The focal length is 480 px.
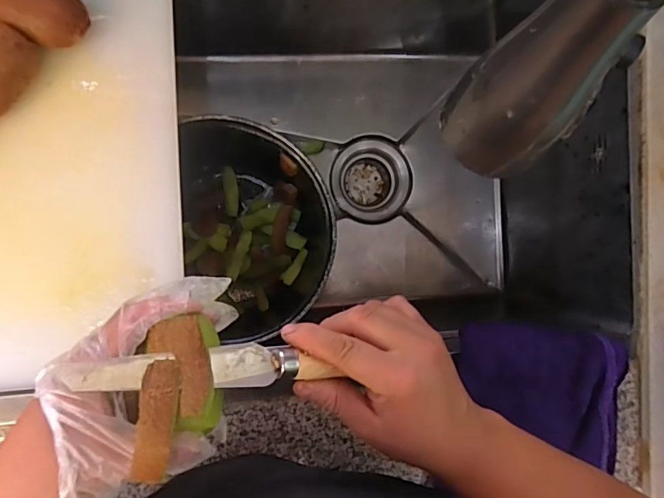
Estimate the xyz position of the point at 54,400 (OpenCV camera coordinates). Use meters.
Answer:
(-0.143, 0.078, 0.243)

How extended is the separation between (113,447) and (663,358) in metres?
0.50

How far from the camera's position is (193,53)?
61.7 centimetres

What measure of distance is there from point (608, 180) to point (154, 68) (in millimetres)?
470

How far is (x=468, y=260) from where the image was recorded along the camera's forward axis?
728 mm

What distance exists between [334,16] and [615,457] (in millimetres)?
560

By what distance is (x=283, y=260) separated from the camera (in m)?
0.63

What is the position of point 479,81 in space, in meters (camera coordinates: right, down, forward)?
(0.066, -0.075, 0.216)

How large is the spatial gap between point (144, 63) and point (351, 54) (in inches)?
11.83

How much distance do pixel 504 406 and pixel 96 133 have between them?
0.45 metres

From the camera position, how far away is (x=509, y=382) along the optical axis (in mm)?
445

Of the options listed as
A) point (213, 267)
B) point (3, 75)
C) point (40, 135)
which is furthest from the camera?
point (213, 267)

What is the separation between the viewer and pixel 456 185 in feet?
2.30

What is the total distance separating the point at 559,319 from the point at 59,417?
0.56 metres

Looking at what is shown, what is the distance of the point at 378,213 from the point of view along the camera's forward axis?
2.253 feet

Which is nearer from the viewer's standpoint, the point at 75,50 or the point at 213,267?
the point at 75,50

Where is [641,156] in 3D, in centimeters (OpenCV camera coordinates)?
(30.0, -9.0, 47.2)

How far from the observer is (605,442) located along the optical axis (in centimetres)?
45.4

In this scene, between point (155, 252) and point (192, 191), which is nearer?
point (155, 252)

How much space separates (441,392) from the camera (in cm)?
27.4

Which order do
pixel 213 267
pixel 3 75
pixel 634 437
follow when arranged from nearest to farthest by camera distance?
pixel 3 75, pixel 634 437, pixel 213 267

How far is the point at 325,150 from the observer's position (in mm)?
659

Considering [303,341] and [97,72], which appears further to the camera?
[97,72]
